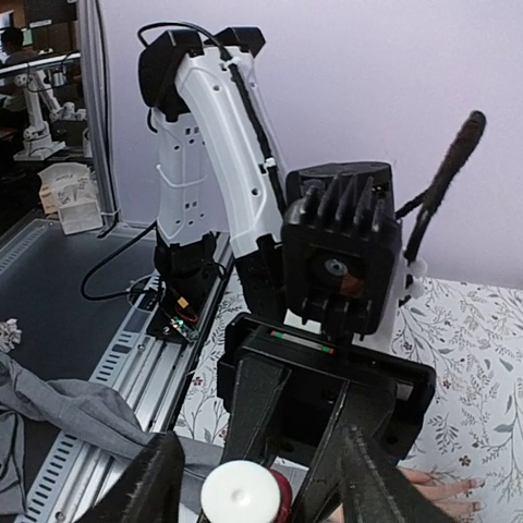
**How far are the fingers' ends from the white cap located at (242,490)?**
Roughly 3.3 centimeters

